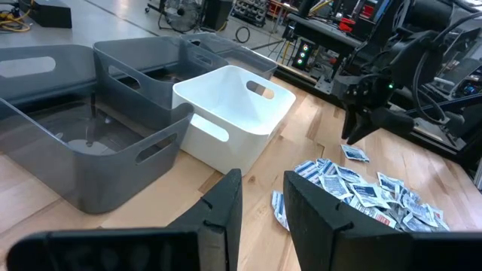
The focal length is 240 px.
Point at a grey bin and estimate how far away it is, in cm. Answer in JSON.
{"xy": [89, 135], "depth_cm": 33.5}
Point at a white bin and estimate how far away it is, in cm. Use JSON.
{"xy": [238, 117], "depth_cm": 47.9}
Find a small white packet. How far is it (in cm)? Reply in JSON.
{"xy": [354, 153], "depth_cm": 52.5}
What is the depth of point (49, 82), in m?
0.337
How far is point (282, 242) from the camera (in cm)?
28.6
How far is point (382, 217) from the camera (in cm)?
35.2
